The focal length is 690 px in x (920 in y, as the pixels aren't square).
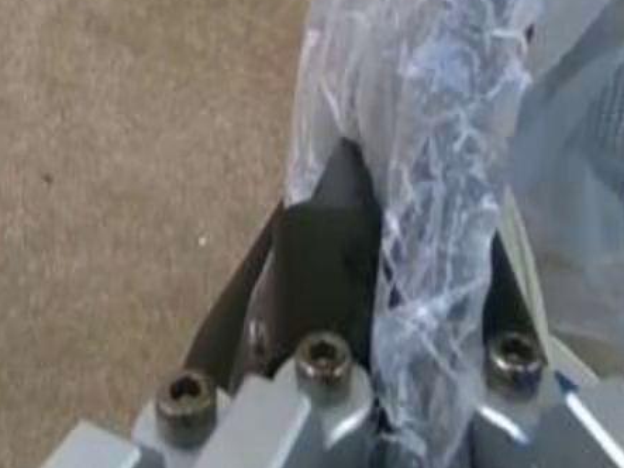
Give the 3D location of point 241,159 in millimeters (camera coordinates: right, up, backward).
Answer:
(-54, 45, -540)

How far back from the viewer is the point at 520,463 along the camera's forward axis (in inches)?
3.73

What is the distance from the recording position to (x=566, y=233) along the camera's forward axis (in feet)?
0.801

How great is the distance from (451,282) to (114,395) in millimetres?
375

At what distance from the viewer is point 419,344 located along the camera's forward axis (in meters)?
0.099

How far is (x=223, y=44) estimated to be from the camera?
1.905ft

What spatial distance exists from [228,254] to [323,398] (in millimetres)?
411

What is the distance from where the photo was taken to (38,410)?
16.69 inches

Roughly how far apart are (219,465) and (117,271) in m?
0.412

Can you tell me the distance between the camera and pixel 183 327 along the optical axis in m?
0.470

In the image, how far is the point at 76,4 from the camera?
55.3 cm

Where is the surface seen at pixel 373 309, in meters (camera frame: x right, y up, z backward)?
(0.010, -0.009, -0.110)

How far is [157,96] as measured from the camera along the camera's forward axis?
542mm

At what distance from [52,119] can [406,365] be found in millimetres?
463

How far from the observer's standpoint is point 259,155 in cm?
54.7

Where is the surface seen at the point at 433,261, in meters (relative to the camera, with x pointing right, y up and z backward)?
(0.018, -0.003, -0.100)
